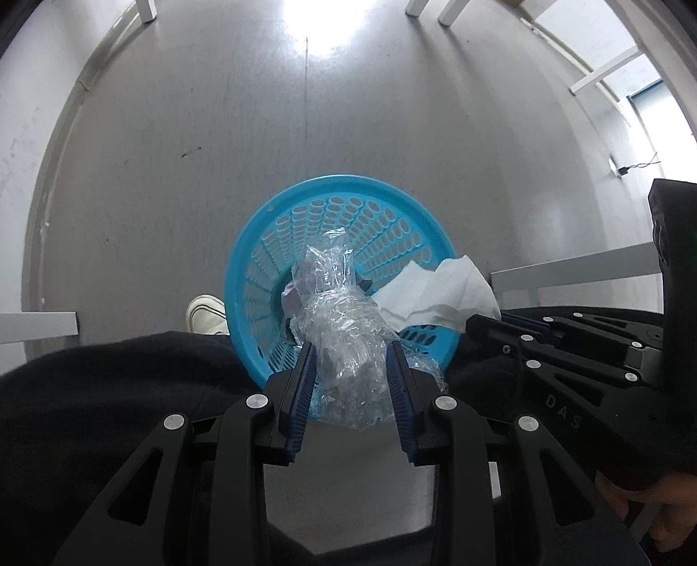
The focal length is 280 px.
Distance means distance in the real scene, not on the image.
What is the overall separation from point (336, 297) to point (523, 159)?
35.14 inches

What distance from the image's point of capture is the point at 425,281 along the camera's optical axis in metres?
0.20

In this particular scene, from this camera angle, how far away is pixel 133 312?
0.43 meters

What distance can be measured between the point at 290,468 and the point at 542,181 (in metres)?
1.08

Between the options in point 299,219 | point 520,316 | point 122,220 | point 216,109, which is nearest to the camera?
point 520,316

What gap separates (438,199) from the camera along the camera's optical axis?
609 mm

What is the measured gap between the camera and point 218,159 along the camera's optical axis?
19.69 inches

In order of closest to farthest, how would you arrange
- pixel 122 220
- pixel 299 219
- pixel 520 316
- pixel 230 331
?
pixel 520 316 < pixel 230 331 < pixel 299 219 < pixel 122 220

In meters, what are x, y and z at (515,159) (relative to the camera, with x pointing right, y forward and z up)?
(0.518, 0.701, 0.385)

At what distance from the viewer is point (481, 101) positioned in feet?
2.29

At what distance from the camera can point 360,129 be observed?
582mm

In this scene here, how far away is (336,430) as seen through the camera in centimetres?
50.9

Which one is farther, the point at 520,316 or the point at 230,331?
the point at 230,331

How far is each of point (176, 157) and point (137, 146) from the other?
0.13m

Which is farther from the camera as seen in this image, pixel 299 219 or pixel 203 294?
pixel 203 294

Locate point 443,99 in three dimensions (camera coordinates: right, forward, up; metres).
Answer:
(0.276, 0.657, 0.538)

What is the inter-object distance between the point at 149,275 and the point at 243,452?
53.9cm

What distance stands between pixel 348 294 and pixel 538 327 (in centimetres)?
11.4

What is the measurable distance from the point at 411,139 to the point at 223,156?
0.44 meters

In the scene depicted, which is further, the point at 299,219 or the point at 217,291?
the point at 217,291

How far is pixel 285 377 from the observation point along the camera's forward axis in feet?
0.30

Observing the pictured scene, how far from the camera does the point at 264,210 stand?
271mm

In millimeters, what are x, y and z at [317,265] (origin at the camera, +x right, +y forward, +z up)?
(-20, 179, 11)
